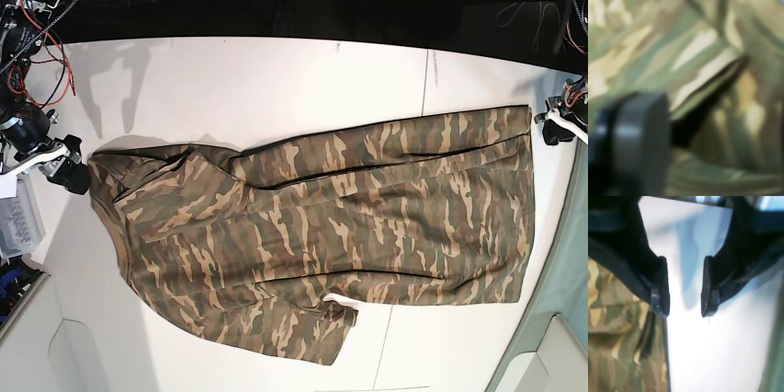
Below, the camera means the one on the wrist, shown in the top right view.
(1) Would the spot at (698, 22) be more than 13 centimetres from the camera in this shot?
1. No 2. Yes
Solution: 2
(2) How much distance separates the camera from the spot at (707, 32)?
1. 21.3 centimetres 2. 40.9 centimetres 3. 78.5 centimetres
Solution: 1
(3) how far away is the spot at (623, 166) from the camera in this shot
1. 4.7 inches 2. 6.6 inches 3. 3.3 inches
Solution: 3
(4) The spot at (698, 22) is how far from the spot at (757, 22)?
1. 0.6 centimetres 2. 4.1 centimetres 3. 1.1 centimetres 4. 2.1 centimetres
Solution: 2
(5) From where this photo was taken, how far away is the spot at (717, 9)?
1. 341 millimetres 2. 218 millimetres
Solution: 2
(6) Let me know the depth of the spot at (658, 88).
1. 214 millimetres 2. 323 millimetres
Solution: 1
